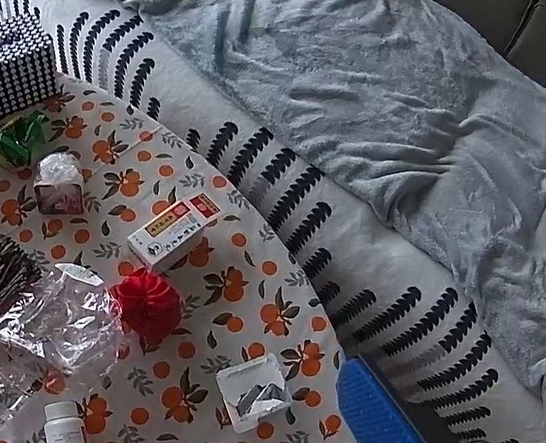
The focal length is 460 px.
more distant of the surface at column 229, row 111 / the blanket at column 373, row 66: The blanket at column 373, row 66
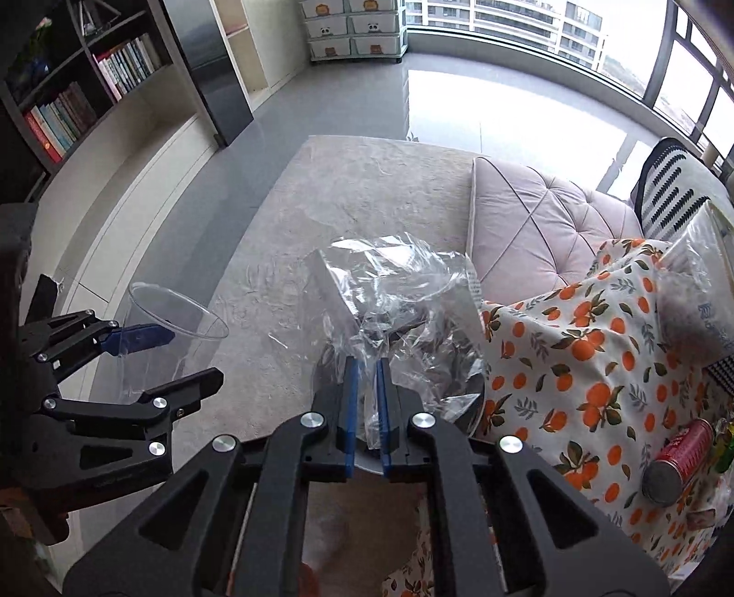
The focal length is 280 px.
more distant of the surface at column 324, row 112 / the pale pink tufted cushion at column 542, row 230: The surface at column 324, row 112
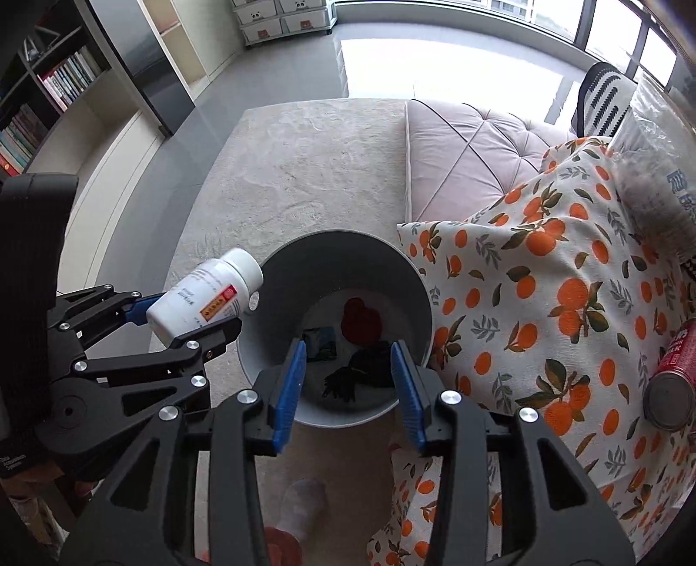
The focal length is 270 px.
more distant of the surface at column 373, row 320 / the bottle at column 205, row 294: The surface at column 373, row 320
